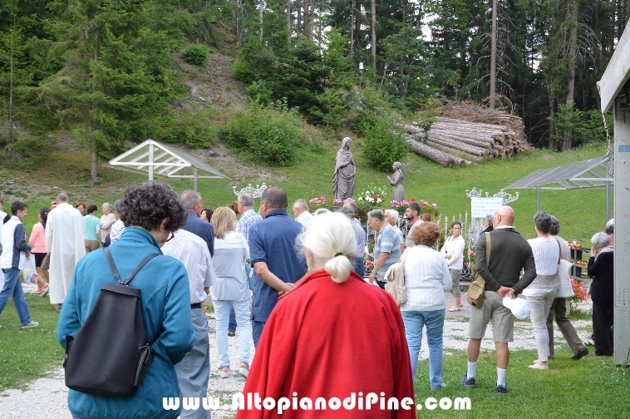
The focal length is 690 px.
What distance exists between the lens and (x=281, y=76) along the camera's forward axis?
3725 centimetres

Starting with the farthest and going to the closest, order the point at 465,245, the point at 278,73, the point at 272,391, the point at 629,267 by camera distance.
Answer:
the point at 278,73
the point at 465,245
the point at 629,267
the point at 272,391

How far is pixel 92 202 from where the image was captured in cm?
2297

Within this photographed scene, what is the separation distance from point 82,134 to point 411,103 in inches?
987

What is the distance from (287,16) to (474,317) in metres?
41.4

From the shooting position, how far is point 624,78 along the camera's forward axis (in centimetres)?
621

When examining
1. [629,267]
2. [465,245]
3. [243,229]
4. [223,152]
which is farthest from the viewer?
[223,152]

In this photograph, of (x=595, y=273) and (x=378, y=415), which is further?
(x=595, y=273)

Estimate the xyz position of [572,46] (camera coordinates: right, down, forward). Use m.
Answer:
(16.23, -10.30, 43.70)

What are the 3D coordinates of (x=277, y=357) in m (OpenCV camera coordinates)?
(-0.14, 0.57, 2.66)

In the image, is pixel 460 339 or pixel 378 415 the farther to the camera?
pixel 460 339

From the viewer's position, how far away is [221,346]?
7156mm

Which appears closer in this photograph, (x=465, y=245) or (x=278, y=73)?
(x=465, y=245)

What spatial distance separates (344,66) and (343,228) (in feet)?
114

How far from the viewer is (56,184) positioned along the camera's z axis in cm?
2460

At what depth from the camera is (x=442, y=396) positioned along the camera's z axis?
20.6 feet

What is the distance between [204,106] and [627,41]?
29528 mm

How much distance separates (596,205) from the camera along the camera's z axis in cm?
2518

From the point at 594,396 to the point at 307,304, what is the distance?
467 cm

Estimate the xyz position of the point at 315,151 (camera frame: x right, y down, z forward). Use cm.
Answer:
(2, -267, 3200)

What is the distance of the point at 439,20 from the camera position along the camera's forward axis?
163 ft

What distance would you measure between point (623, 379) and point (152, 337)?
555cm

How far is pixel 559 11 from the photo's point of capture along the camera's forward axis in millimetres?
45165
